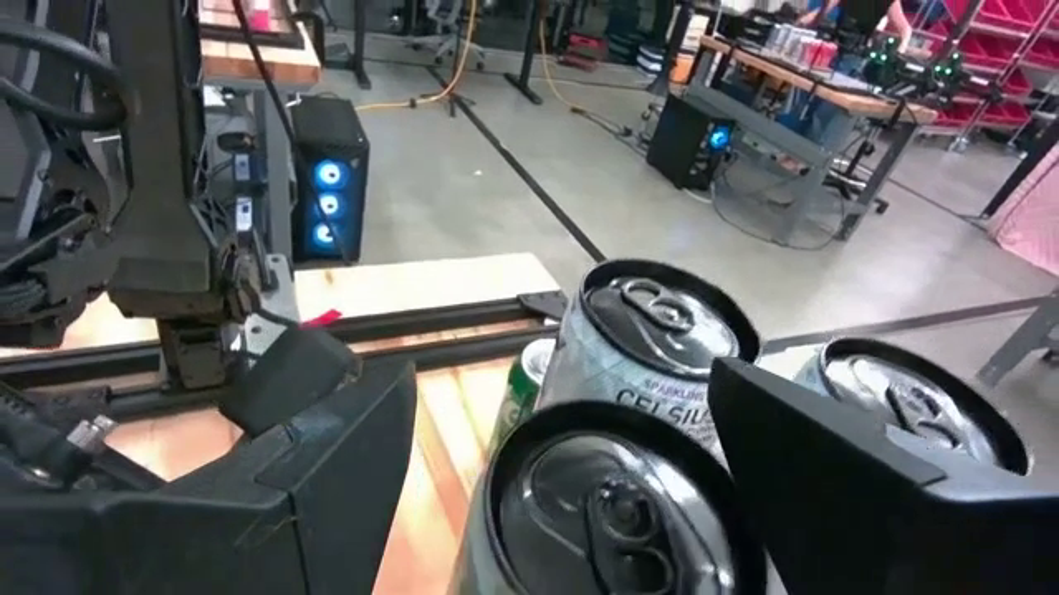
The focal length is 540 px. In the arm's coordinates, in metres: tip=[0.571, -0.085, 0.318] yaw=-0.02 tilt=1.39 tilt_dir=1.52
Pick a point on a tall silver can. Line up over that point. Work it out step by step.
Tall silver can: at (603, 488)
Where the gripper would land: (564, 426)
Gap right in the picture ≈ 0.007 m
Gap up in the picture ≈ -0.013 m
Picture right, in the arm's axes = (cos(yaw), sin(yaw)) = (cos(-0.02), sin(-0.02)) = (1.000, -0.020)
Picture up, in the arm's axes = (-sin(yaw), cos(yaw)) = (0.020, 1.000)
Move = gap right * picture right + gap up * picture up = 0.007 * (1.000, -0.020) + (-0.013) * (0.020, 1.000) = (0.007, -0.013) m
Goal = tip + move = (0.571, -0.085) + (0.007, -0.013) = (0.578, -0.098) m
Length of the move = sqrt(0.007^2 + (-0.013)^2) = 0.015 m
Lined up to begin with (within 0.02 m)? 0.015 < 0.02, so yes
